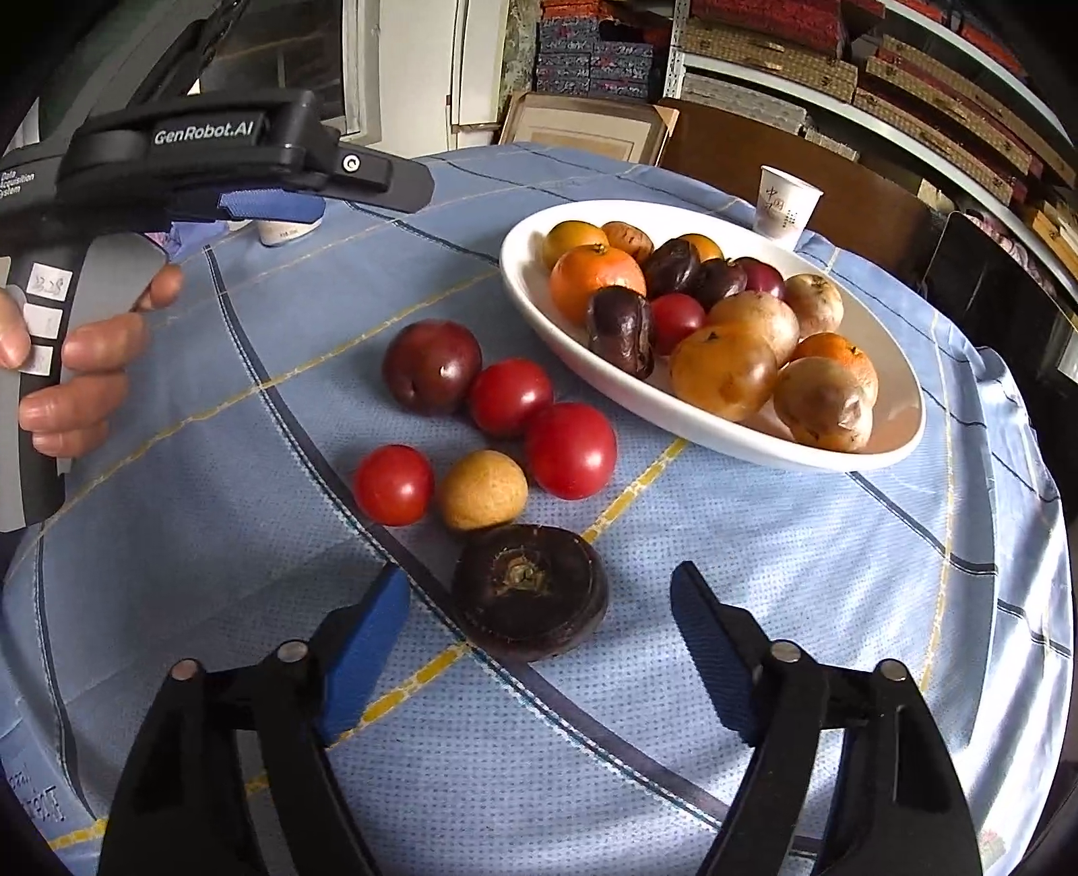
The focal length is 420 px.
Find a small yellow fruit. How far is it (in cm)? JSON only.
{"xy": [484, 488], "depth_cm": 12.0}
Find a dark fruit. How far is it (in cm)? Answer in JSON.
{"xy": [529, 588], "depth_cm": 10.4}
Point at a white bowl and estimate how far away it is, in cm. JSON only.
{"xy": [761, 439], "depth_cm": 11.8}
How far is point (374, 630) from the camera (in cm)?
8.4
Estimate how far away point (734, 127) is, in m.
0.828
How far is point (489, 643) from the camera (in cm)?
9.9
